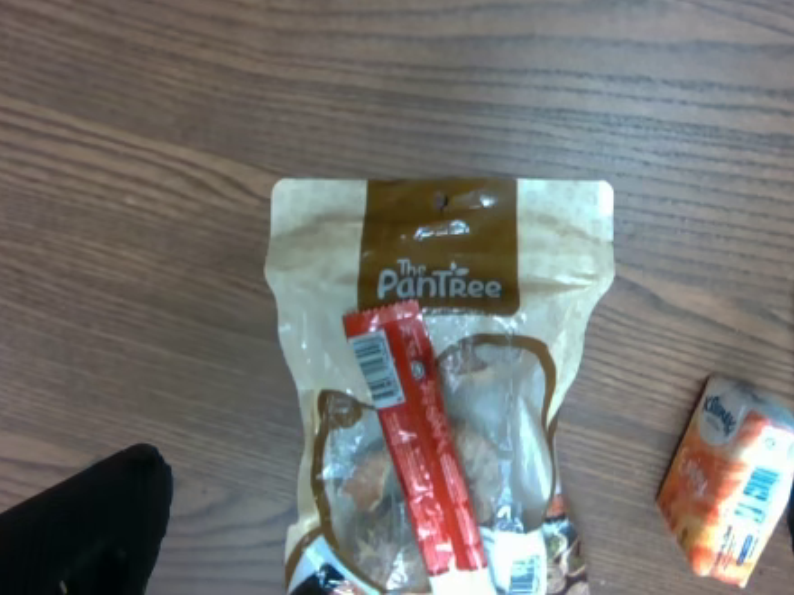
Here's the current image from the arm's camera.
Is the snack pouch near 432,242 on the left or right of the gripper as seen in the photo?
Left
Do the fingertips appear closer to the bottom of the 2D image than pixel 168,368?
Yes
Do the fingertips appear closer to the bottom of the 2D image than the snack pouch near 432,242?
Yes
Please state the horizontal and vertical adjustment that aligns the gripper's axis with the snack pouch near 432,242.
Left by 1.7 centimeters / down by 3.1 centimeters
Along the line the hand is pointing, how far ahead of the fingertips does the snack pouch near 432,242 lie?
16.9 centimeters
